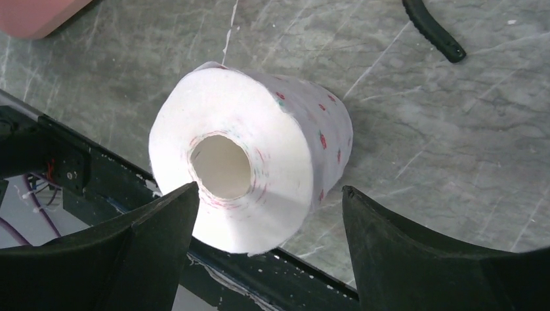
How much distance separates the camera from the point at column 479, row 24? Roughly is fine. Don't use digits.
nineteen centimetres
Who's farther from the camera here, the point at column 306, row 104 or the point at column 135, row 233?
the point at column 306, row 104
Can you tell how far the point at column 63, row 134 is from the camera? Roughly is fine. Don't use digits.
forty-one centimetres
